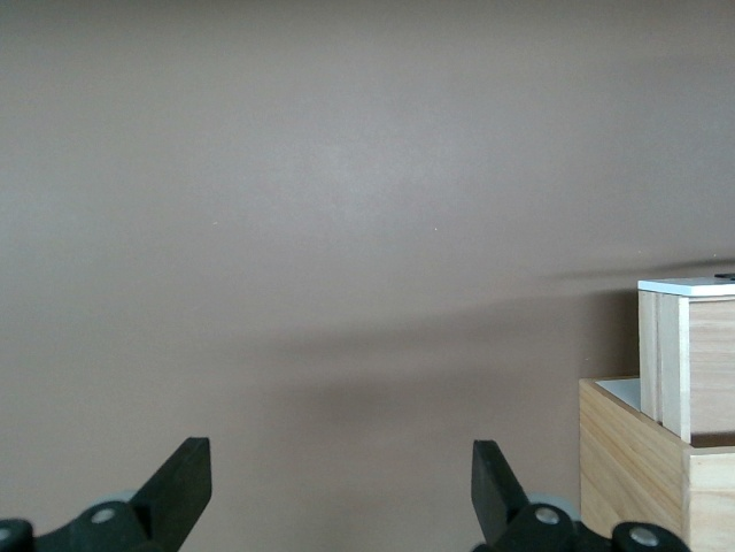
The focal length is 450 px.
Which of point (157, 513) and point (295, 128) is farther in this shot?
point (295, 128)

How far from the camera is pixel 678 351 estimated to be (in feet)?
1.330

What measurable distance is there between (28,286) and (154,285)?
163 millimetres

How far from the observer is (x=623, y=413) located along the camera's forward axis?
1.556 feet

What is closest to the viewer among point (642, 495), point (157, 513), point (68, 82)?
point (157, 513)

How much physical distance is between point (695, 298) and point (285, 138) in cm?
47.4

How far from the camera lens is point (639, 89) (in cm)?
53.2

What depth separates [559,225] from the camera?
55.1cm

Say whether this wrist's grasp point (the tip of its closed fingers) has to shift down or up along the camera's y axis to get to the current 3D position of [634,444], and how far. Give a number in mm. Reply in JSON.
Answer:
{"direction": "down", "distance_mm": 106}

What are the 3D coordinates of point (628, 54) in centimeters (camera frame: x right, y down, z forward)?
(30.8, -27.0, 52.7)

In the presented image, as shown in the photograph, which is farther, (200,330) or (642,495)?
(200,330)

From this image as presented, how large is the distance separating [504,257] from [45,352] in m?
0.604

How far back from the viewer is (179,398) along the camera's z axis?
0.580m

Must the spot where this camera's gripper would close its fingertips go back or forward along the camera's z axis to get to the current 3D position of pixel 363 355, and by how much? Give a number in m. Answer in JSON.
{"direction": "forward", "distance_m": 0.408}

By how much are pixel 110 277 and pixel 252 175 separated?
22.4 cm

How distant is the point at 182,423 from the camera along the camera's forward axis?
1.916 ft

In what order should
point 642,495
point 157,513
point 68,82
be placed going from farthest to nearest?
1. point 68,82
2. point 642,495
3. point 157,513

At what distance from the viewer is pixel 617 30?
52.4 centimetres

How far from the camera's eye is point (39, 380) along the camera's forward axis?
0.578 metres

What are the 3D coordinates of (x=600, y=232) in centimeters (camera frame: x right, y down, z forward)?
(28.5, -6.0, 55.2)

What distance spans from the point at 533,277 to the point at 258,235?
348 millimetres

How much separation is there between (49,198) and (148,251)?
0.138 meters

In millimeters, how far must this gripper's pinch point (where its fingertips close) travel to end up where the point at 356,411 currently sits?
429

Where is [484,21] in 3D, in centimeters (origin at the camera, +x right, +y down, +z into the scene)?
(13.4, -30.8, 52.3)

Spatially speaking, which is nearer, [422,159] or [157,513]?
[157,513]

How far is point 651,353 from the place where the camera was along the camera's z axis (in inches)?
17.46

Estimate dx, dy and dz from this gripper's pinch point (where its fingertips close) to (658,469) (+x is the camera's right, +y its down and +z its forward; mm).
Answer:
(283, 116, 253)
